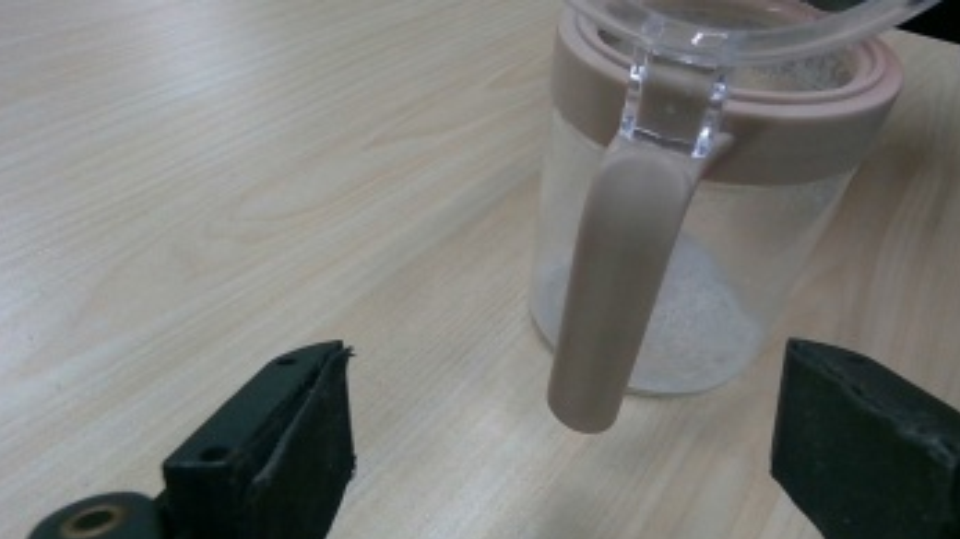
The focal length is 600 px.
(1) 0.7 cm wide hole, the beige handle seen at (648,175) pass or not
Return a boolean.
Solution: False
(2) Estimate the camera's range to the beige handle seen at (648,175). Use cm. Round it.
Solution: 11 cm
